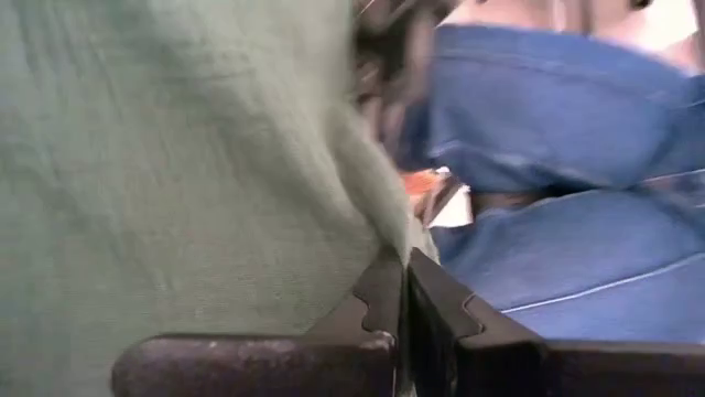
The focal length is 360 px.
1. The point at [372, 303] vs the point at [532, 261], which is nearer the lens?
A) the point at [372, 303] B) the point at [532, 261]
A
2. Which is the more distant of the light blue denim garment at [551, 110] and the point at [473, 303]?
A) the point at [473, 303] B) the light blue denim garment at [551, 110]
B
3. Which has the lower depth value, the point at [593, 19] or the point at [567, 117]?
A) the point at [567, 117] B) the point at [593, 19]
A
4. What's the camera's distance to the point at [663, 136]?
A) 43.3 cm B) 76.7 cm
A
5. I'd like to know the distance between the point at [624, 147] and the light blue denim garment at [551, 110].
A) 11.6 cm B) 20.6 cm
A
